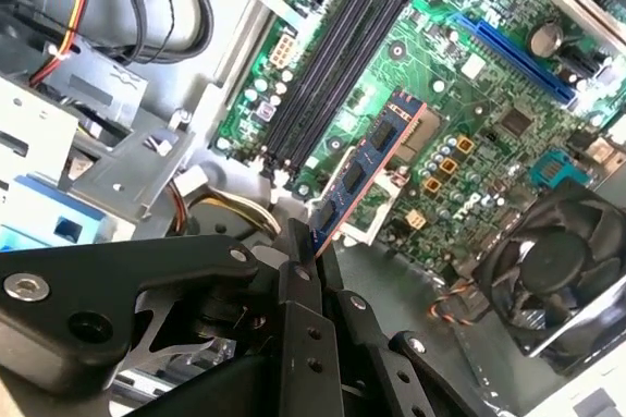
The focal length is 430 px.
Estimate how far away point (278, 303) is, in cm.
10.2
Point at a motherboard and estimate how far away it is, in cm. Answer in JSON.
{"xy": [525, 84], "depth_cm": 30.3}
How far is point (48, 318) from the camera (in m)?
0.07
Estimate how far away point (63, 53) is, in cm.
25.0
